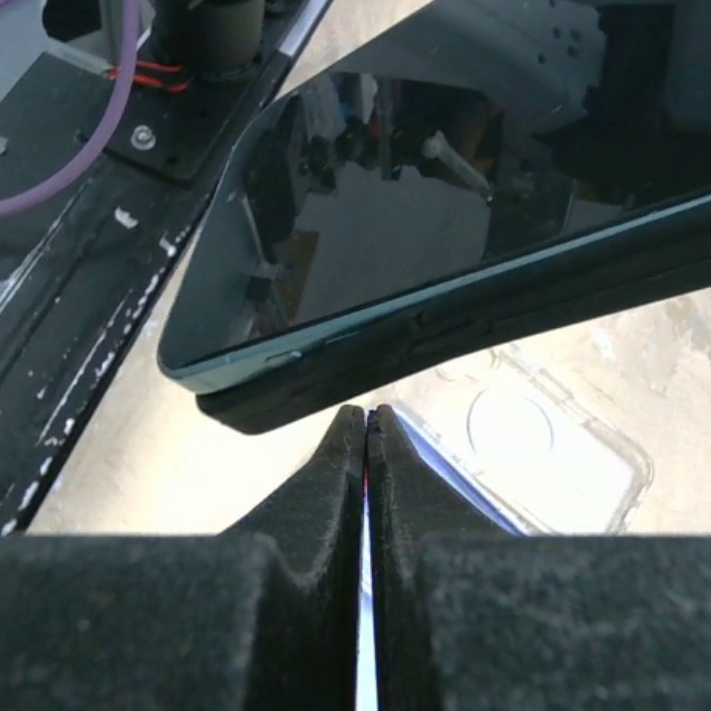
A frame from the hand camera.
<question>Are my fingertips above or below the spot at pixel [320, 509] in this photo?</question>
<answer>The fingertips appear above the spot at pixel [320, 509] in the photo.</answer>
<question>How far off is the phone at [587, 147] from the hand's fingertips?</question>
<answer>Close to 9cm.</answer>
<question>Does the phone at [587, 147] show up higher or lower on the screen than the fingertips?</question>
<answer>The phone at [587, 147] is higher in the photo.</answer>
